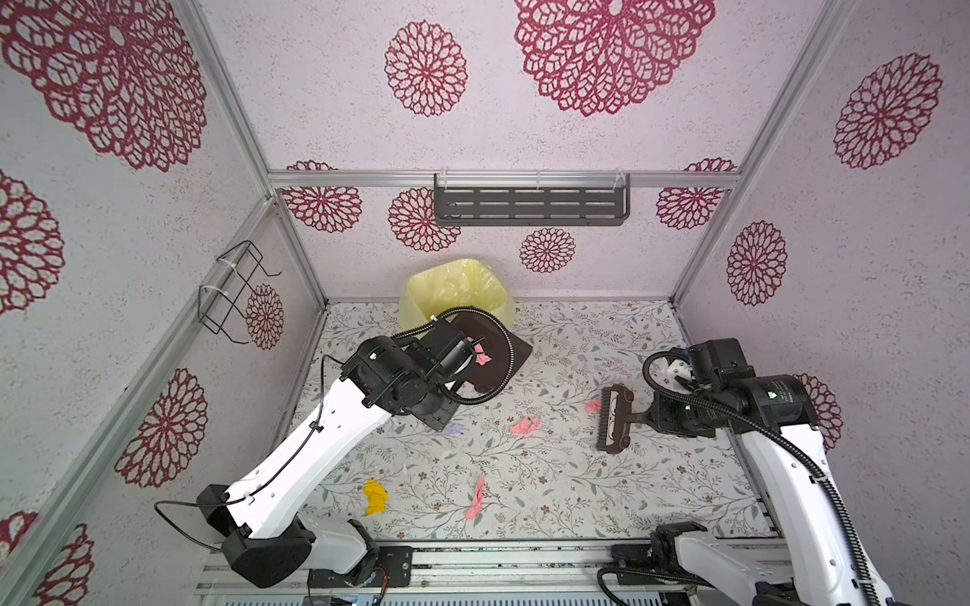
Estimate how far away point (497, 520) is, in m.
0.815
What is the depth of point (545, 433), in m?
0.948
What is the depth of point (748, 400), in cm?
44.8
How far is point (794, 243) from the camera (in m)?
0.826
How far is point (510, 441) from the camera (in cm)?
93.5
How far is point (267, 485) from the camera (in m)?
0.392
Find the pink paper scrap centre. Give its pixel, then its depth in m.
(528, 425), 0.946 m
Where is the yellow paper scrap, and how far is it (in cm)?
(377, 497), 83.4 cm
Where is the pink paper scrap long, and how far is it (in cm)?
(472, 513), 81.4 cm
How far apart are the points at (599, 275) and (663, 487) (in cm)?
65.2
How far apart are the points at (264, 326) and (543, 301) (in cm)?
81.9
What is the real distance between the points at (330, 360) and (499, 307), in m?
0.542
